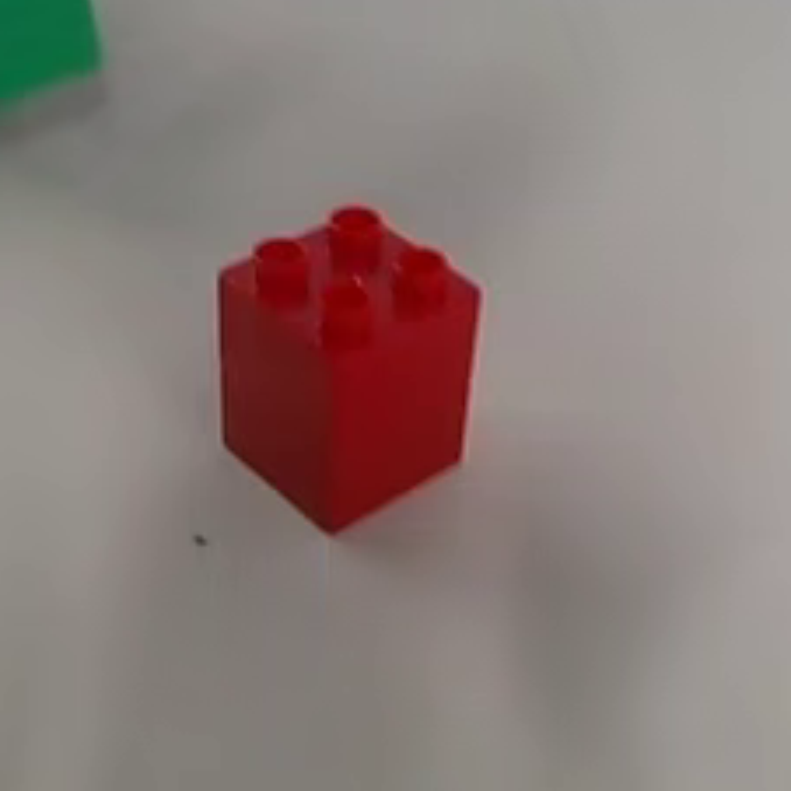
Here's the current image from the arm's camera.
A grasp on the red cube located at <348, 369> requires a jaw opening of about 4.4 centimetres.
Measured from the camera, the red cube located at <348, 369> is 21.5 centimetres away.
